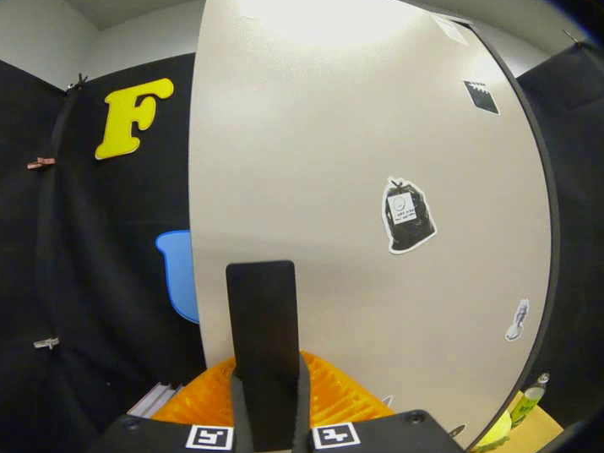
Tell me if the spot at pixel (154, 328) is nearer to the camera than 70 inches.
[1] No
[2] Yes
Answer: 2
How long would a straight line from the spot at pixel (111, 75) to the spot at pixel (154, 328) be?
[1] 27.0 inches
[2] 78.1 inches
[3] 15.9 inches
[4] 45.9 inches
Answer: 4
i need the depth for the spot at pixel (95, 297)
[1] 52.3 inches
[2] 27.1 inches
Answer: 2
